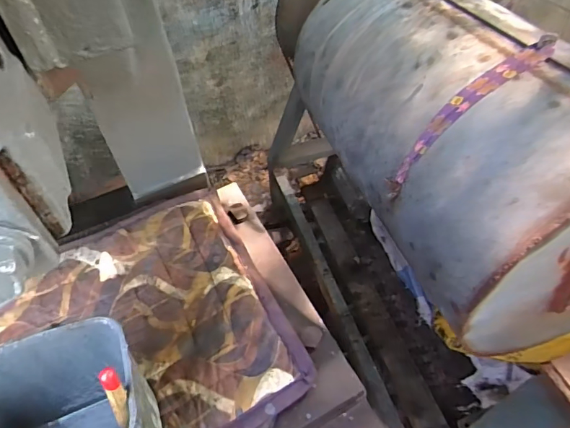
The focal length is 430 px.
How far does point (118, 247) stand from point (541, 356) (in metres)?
0.986

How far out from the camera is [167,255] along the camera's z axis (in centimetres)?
60.8

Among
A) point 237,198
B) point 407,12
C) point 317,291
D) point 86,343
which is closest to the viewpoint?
point 86,343

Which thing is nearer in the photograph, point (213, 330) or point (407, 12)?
point (213, 330)

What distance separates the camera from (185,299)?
56.6cm

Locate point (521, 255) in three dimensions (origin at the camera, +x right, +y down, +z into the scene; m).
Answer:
(0.304, 0.052, 0.565)

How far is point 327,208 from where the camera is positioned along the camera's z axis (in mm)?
1639

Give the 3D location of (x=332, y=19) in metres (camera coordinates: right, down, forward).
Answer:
(0.112, -0.458, 0.981)

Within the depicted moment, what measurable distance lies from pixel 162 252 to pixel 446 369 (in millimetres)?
1039

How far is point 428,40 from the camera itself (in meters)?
0.757

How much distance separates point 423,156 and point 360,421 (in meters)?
0.393

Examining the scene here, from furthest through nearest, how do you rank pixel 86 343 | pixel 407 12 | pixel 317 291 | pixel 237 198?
pixel 317 291
pixel 407 12
pixel 237 198
pixel 86 343

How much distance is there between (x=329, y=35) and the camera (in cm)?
96.6

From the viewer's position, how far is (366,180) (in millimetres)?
857

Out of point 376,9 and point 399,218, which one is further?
point 376,9

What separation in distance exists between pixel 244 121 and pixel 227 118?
8.5cm

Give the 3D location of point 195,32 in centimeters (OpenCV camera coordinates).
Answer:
(-33.0, -67.1, 153.9)

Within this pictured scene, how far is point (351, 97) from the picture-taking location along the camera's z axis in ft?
2.845

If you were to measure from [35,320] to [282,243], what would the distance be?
1.131 metres

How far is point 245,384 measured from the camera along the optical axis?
0.497 m

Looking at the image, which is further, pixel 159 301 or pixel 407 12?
pixel 407 12

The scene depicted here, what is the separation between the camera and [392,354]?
3.939ft

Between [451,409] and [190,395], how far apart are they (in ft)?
3.468
